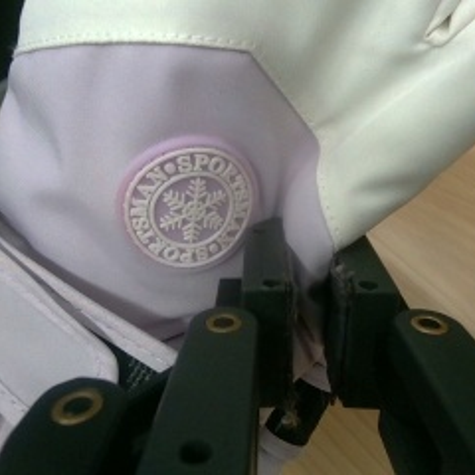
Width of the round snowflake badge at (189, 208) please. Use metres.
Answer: 0.024
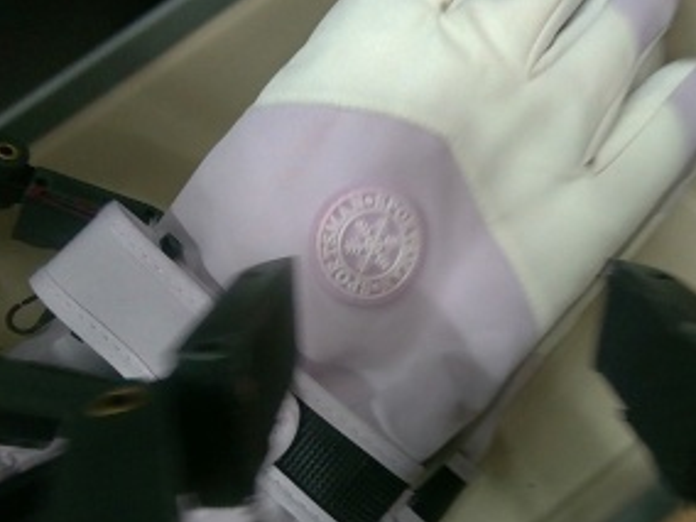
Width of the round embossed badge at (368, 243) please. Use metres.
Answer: 0.027
